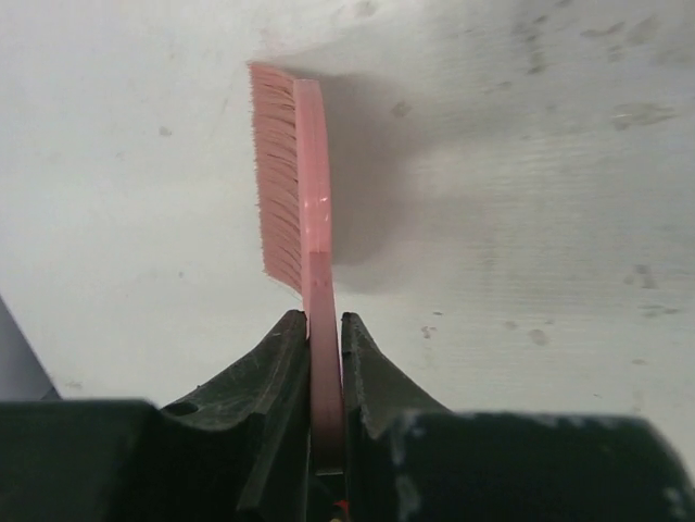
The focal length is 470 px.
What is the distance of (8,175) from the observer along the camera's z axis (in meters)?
0.32

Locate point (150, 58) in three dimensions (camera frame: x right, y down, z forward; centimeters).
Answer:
(-10.5, -10.8, 25.0)

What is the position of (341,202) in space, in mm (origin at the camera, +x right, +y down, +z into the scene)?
(-3, -32, 258)

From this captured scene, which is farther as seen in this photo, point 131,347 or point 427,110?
point 131,347

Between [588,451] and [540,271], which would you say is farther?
[540,271]

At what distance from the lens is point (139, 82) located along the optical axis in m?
0.26

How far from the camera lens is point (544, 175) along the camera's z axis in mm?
220

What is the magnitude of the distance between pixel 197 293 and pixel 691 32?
0.30 meters

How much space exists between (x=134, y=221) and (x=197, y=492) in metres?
0.29

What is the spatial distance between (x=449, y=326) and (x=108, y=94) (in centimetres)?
23.9

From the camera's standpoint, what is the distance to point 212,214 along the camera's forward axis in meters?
0.29

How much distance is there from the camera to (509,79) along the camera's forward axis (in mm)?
205

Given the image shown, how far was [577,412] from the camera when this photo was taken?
0.28 metres

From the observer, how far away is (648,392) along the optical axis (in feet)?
0.85

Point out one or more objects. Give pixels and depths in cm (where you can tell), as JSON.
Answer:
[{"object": "pink brush", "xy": [303, 185]}, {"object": "scuffed bench", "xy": [592, 218], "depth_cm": 22.3}]

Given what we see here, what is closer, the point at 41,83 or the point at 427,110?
the point at 427,110

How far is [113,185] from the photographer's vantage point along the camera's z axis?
0.30 m

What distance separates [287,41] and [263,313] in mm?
170
